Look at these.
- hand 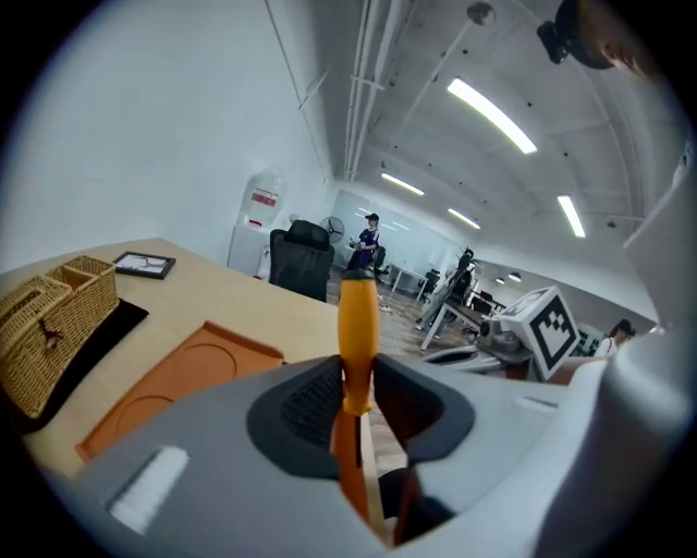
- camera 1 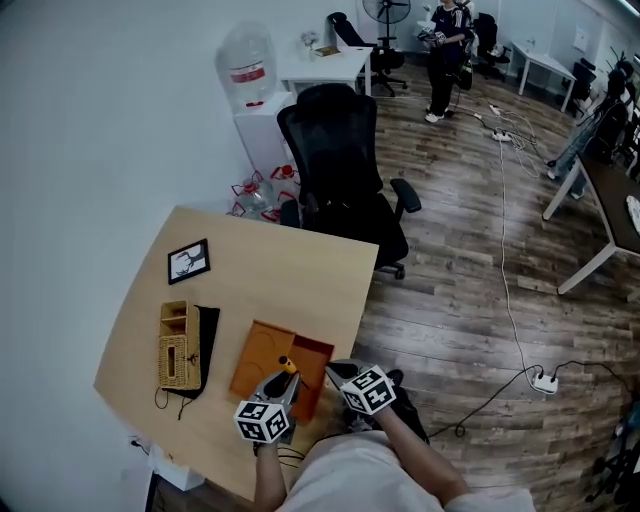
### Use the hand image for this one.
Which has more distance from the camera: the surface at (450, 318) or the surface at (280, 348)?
surface at (450, 318)

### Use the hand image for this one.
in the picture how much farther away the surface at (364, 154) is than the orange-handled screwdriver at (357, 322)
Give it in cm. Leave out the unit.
384

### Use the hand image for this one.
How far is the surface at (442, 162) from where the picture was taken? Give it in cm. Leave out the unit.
313

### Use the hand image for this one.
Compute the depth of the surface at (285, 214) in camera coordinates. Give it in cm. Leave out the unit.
209

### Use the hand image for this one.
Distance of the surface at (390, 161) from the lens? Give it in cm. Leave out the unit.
388

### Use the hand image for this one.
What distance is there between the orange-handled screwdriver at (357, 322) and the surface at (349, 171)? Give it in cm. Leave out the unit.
469

